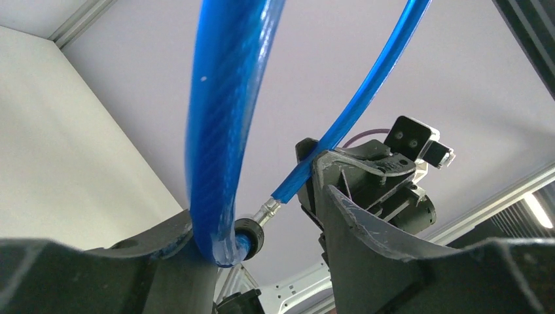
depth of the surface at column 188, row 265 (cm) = 8.0
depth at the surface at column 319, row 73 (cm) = 72.3
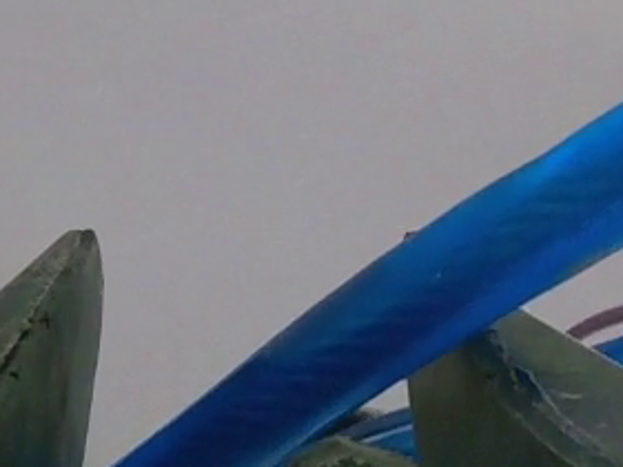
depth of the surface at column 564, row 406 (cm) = 8.6
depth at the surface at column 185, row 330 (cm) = 85.3
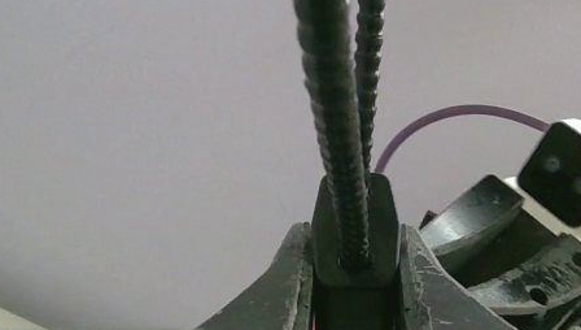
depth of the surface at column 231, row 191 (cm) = 84.4
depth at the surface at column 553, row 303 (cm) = 20.2
